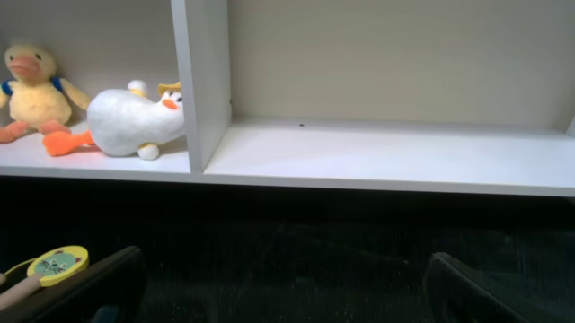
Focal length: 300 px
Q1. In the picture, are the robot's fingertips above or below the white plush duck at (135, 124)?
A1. below

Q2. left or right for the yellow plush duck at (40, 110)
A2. left

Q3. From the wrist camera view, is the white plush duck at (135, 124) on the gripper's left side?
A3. yes

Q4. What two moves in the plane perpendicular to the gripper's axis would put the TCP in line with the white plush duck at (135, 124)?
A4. left 17.0 centimetres and down 4.0 centimetres

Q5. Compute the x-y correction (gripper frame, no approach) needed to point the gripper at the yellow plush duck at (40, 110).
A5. left 32.4 centimetres and down 4.5 centimetres

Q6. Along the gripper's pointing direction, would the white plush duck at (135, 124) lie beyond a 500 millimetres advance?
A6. no

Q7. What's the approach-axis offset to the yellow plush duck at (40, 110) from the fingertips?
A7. 28.8 centimetres

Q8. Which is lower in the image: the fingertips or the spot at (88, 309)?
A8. the spot at (88, 309)

